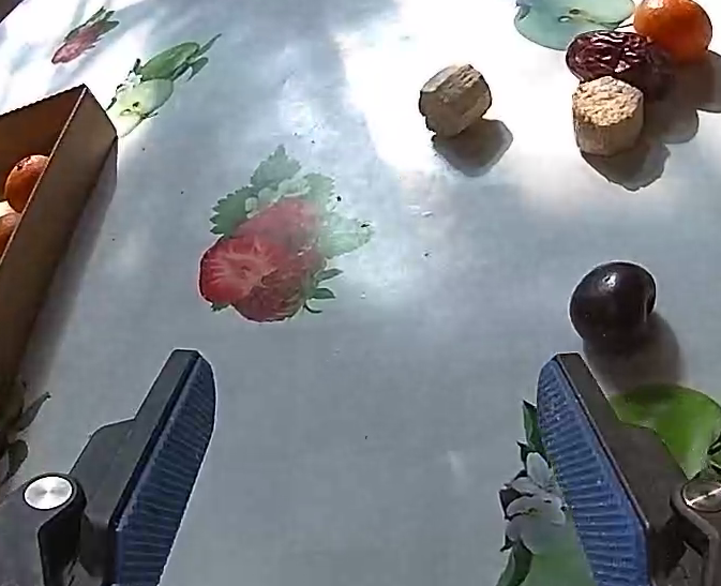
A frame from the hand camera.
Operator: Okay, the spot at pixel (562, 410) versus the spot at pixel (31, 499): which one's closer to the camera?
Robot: the spot at pixel (31, 499)
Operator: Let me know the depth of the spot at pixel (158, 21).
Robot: 45.1cm
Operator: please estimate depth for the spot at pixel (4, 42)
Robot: 55.0cm
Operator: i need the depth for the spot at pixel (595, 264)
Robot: 20.3cm
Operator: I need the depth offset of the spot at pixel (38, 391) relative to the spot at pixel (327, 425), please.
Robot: 5.5cm
